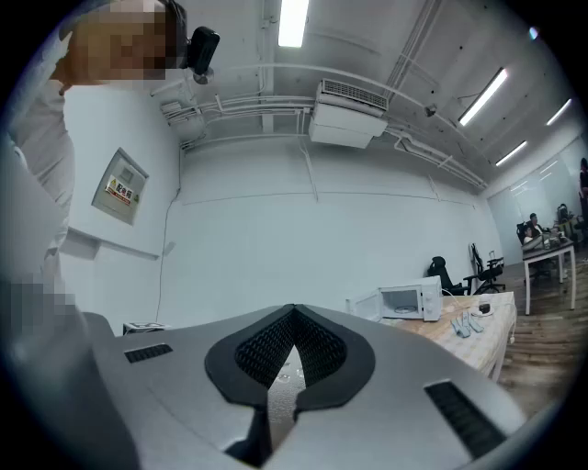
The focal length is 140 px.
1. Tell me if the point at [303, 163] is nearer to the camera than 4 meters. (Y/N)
Y
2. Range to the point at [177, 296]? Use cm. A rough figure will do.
Around 111 centimeters.
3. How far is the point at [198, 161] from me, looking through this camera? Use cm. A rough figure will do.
Estimated at 155 centimeters.
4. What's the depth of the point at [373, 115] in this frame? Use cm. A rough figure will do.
129 centimeters or so.
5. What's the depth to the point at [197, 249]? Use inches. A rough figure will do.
Close to 50 inches.
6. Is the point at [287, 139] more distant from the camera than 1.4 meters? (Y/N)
Y
